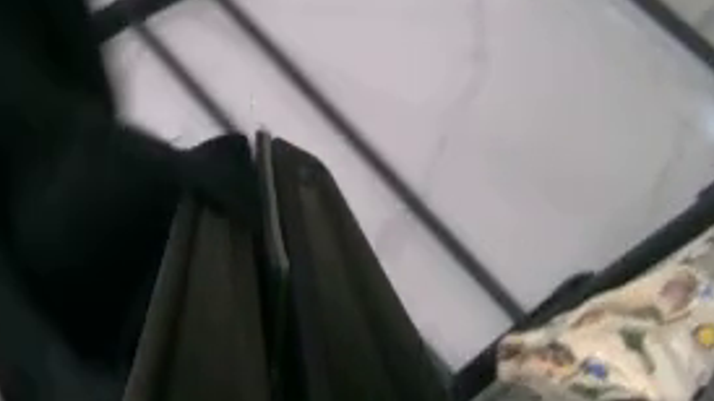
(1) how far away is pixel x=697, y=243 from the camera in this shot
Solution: 774mm
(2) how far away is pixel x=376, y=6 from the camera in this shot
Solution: 1411mm
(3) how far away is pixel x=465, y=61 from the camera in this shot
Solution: 1412mm
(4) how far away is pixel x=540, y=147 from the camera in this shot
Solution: 1377mm
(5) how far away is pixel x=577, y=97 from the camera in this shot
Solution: 1443mm
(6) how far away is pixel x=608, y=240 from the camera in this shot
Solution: 1333mm
